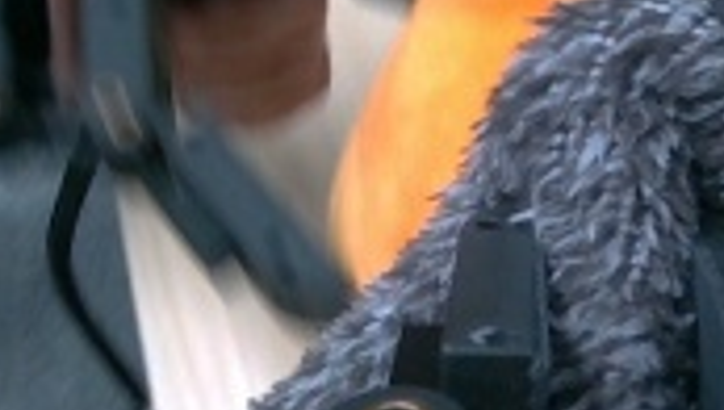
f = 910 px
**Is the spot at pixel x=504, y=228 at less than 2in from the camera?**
No.

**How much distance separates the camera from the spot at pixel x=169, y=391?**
10.6in.

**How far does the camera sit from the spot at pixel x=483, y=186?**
3.6in.

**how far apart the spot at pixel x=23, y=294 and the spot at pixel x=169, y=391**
44.9in.

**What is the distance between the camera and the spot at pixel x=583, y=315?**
3.2in.

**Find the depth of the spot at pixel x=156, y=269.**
12.1in.

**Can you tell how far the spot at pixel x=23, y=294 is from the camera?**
52.6in.

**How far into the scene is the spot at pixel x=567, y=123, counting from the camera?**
3.4in.

